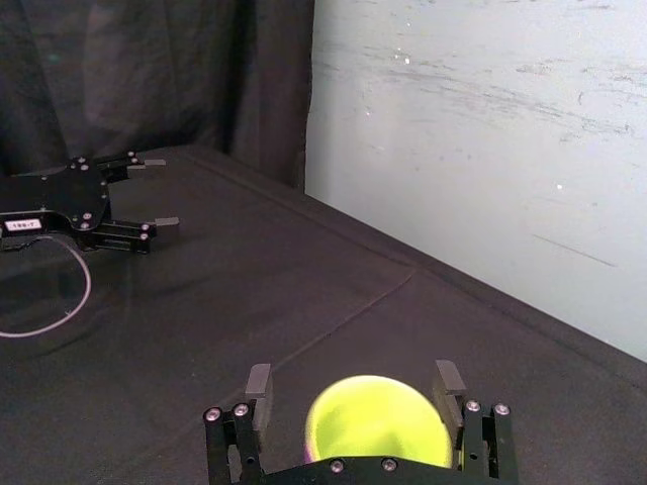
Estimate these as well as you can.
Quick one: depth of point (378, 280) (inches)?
17.4 in.

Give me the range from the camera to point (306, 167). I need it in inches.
40.3 in.

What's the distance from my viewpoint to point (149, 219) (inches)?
21.0 in.

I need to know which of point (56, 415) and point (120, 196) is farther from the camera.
Point (120, 196).

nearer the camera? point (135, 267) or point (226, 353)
Point (226, 353).

